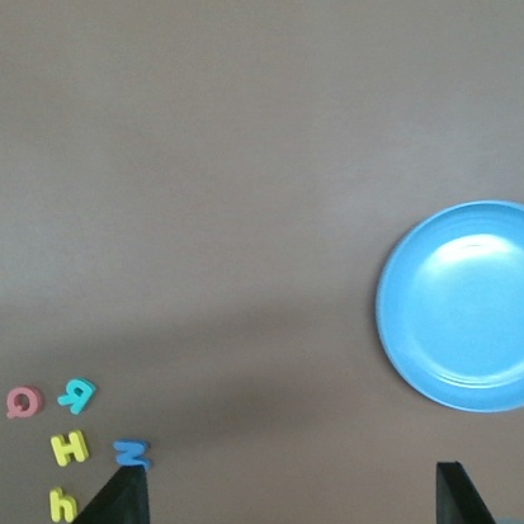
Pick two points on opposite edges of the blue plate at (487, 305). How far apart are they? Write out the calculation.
True span ≈ 19.7 cm
Opposite edges: (487, 201), (487, 411)
Span in the image = 411 − 201 = 210 px
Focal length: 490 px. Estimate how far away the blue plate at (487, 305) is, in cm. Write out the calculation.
Depth = focal length × true span / span in the image = 490 × 19.7 / 210 = 46.0 cm
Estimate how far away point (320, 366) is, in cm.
48.8
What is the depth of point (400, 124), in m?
0.462
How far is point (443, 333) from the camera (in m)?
0.475
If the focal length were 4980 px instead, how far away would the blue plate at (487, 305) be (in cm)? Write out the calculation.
Depth = focal length × true span / span in the image = 4980 × 19.7 / 210 = 467.2 cm
